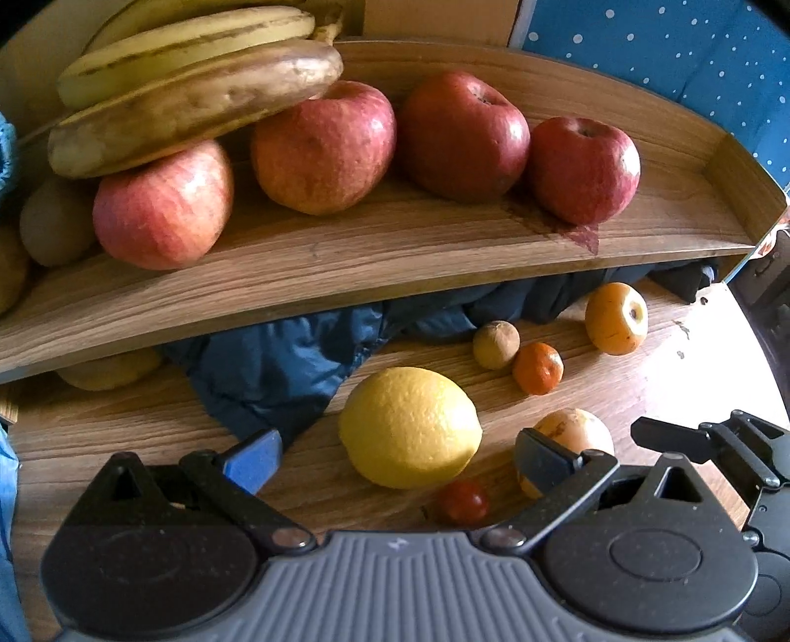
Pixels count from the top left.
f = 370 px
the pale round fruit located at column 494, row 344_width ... 2.7 centimetres
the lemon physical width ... 6.0 centimetres
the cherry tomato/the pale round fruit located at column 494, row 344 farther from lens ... The pale round fruit
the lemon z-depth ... 14.2 centimetres
